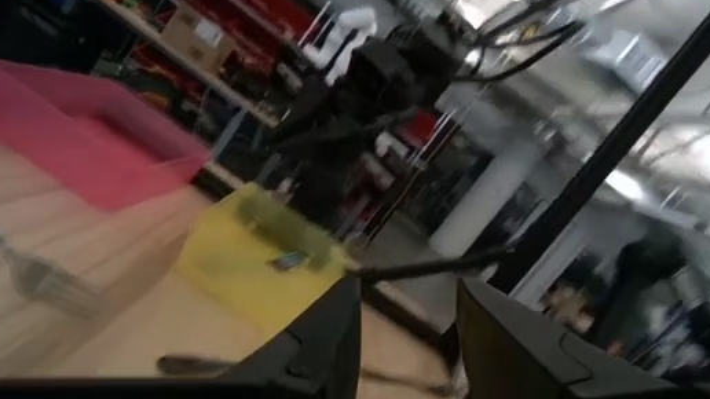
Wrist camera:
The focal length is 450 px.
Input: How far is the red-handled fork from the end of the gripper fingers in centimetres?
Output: about 35.8 cm
